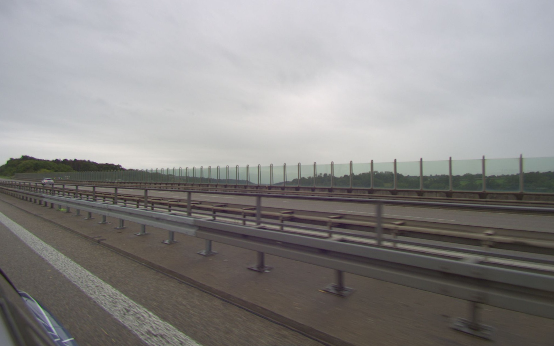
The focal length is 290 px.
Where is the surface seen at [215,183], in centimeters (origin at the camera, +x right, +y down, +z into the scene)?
(-793, 159, 3991)

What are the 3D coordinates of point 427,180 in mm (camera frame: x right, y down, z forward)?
(11970, 661, 22275)

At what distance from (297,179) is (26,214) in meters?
22.6

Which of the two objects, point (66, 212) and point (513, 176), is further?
point (513, 176)

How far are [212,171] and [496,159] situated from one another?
31748mm

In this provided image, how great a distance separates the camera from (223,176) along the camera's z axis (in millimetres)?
39059

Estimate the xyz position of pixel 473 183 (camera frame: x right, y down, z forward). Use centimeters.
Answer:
(1420, 80, 2035)

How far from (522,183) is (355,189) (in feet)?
37.7

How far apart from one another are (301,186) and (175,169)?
26.0 metres

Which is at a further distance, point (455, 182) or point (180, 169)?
point (180, 169)

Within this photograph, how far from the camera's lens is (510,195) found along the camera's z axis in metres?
18.9

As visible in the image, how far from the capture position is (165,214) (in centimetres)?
1141

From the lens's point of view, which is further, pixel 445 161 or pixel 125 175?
pixel 125 175

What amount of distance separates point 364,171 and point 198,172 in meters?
25.9

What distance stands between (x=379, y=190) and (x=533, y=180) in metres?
9.81

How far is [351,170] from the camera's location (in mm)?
26628

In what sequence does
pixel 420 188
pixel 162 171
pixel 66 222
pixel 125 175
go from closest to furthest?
pixel 66 222, pixel 420 188, pixel 162 171, pixel 125 175

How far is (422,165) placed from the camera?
2259cm

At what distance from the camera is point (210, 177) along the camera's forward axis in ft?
136

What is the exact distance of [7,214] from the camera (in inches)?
475

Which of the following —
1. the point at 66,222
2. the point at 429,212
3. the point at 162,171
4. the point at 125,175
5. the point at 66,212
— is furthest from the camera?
the point at 125,175

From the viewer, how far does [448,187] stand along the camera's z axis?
840 inches

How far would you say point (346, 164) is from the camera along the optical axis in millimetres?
26821
